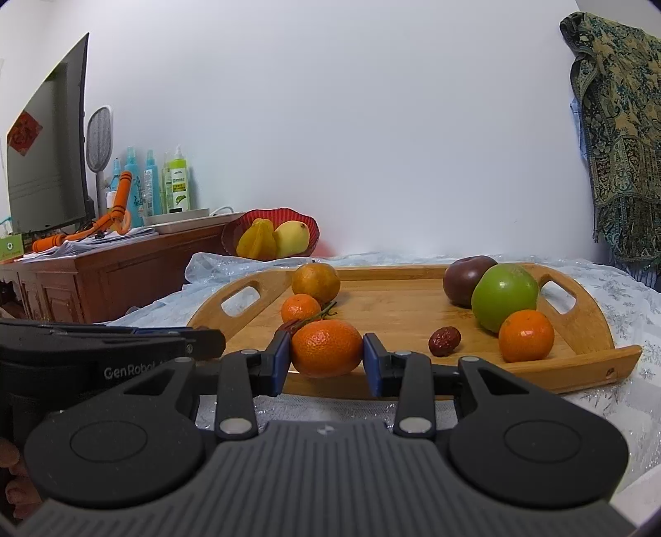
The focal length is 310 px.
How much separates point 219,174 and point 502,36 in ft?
2.926

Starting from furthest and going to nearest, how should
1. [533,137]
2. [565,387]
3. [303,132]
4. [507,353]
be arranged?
[303,132] → [533,137] → [507,353] → [565,387]

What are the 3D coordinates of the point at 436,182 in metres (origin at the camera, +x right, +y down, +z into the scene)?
(0.259, -0.194, 0.680)

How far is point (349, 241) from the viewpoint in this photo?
779 mm

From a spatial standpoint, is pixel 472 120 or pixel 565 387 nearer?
pixel 565 387

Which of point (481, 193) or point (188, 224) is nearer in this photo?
point (188, 224)

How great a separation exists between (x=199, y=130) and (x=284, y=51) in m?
0.359

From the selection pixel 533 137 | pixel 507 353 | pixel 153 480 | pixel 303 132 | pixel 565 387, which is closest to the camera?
pixel 153 480

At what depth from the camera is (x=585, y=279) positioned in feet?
1.128

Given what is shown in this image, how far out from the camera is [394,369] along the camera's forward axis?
0.100 meters

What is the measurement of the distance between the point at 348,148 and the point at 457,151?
0.874ft

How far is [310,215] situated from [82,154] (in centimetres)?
67.1

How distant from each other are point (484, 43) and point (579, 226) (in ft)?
1.689

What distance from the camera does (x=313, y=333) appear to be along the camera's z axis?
0.438ft

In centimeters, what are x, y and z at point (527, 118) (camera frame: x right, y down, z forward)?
(48.3, -35.2, 56.7)

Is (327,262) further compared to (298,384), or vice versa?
(327,262)

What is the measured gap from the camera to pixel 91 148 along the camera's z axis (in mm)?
819

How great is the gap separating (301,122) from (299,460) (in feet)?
2.664

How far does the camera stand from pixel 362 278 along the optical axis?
1.371 ft

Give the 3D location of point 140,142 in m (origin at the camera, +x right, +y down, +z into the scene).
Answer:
(-0.692, -0.452, 0.924)

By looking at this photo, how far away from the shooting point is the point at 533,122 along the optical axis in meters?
0.564

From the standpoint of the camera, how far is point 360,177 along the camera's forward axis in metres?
0.735

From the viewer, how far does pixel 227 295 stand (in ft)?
1.045
